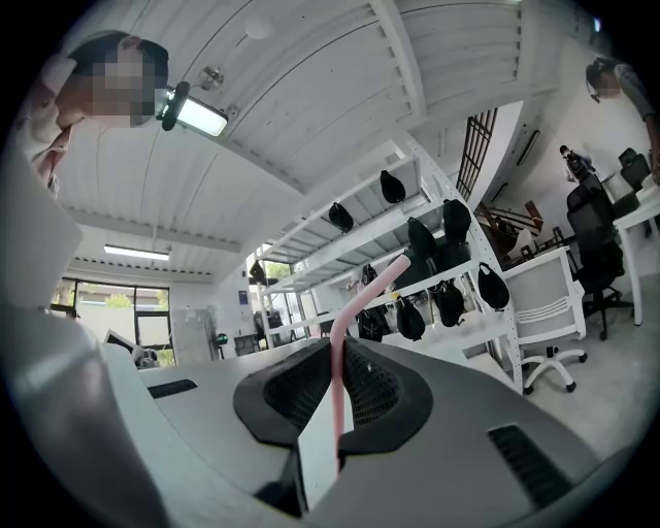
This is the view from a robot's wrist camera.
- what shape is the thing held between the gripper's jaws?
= a thin tube with a bend
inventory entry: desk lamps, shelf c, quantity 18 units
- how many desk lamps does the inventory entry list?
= the entry lists 18 units of desk lamps.
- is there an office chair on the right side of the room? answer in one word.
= yes
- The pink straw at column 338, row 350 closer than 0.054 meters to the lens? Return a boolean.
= False
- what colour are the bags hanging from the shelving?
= black
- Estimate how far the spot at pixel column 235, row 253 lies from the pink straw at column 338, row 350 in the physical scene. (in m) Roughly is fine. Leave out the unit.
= 3.6
